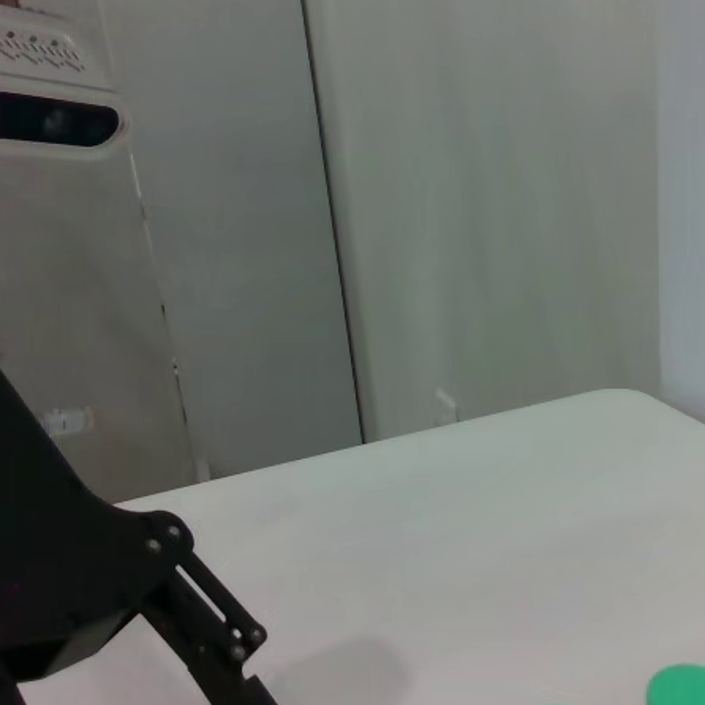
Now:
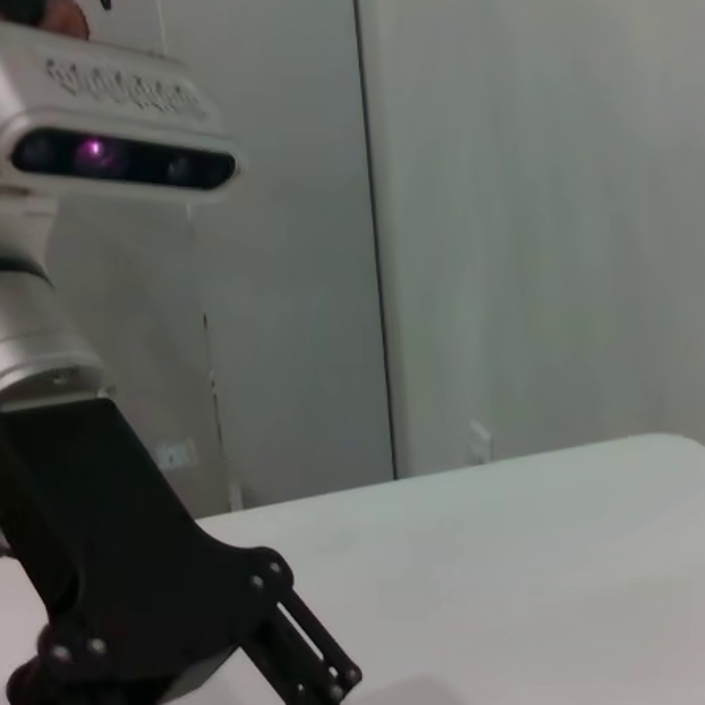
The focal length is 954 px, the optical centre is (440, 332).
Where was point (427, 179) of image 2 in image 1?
[379, 146]
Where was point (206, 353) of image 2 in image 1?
[165, 332]
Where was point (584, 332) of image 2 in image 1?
[539, 293]
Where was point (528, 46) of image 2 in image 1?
[472, 4]
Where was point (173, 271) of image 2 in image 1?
[126, 250]
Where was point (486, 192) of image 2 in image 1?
[437, 156]
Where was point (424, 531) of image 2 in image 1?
[368, 496]
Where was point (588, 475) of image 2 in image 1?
[535, 432]
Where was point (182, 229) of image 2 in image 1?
[133, 208]
